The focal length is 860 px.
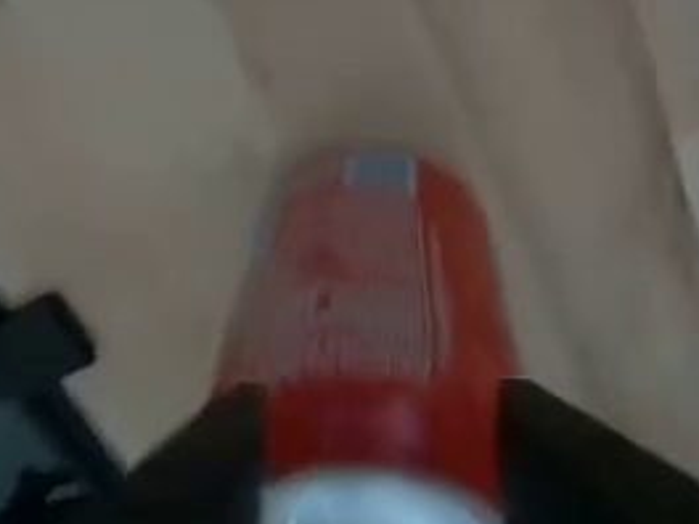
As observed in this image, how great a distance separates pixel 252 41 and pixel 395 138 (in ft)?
0.146

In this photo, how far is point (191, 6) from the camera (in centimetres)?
21.2

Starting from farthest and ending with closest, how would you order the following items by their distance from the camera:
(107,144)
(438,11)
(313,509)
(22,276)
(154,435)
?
(154,435), (22,276), (107,144), (438,11), (313,509)

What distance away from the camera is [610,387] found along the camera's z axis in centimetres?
26.1

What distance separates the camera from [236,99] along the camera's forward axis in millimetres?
223

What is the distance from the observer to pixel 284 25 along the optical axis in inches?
8.38

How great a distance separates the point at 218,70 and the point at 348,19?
0.117 ft

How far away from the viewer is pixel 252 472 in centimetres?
8.6

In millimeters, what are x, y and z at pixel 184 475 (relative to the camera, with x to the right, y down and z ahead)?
(-15, 19, 76)

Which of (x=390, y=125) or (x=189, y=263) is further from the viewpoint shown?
(x=189, y=263)

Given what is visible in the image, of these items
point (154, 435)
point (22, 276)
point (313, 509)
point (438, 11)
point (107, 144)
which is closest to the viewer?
point (313, 509)

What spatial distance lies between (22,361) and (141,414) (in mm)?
42

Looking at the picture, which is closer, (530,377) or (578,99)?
(578,99)

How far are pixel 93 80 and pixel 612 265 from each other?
0.149m

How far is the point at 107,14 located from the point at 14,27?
2.5 centimetres

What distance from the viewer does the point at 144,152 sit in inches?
9.12

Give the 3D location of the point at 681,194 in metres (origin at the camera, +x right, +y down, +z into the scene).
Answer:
(0.086, -0.018, 0.230)

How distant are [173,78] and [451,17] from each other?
0.072 metres

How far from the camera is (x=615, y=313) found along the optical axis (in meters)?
0.249

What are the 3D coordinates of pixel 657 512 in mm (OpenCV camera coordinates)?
(25, 20, 71)

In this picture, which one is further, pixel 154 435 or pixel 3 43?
pixel 154 435

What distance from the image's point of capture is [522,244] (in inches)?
9.43

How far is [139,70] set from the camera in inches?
8.68
